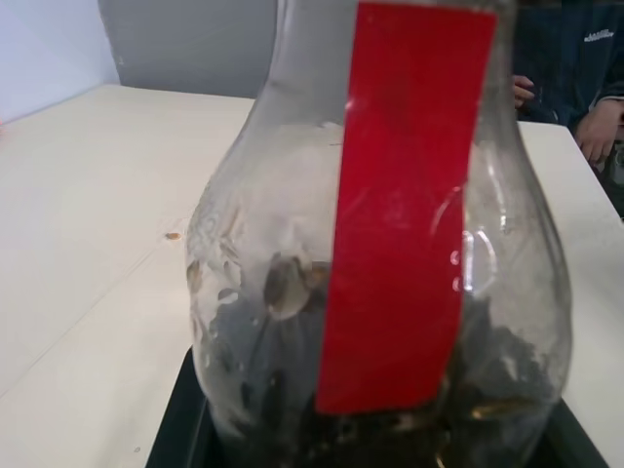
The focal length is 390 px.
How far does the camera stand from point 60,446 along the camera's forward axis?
0.194 meters

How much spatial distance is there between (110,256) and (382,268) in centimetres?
30.2

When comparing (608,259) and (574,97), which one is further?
(574,97)

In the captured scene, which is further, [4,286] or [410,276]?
[4,286]

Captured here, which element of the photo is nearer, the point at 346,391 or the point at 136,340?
the point at 346,391

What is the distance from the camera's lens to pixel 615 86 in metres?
0.836

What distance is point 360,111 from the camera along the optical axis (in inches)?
2.76

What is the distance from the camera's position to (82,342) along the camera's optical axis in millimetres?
245

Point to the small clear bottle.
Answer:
(390,292)

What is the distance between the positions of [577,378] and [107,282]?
12.60 inches

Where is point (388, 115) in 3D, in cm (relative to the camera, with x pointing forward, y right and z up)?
(7.1, 1.4, 2.2)

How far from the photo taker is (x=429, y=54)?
0.071m

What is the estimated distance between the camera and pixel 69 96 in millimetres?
675

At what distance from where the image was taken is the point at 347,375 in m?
0.061

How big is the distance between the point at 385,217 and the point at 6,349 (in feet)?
0.920

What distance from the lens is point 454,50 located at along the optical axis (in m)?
0.073

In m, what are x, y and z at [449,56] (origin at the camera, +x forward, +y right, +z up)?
(0.073, 0.027, 0.035)
